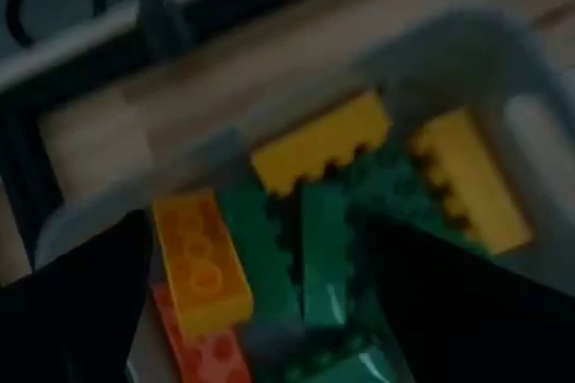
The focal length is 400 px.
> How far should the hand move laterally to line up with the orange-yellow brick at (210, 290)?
About 0.018 m to the left, I think.
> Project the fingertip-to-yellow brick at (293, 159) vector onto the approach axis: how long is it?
Around 0.078 m forward.
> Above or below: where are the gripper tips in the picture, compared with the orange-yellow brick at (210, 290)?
The gripper tips appear above the orange-yellow brick at (210, 290) in the picture.
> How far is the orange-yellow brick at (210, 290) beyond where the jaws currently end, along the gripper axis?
Roughly 0.047 m.
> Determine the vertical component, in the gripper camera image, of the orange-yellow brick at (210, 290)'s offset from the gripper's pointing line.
Should be 0.055 m down.
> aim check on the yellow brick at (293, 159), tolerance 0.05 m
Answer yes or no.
Yes
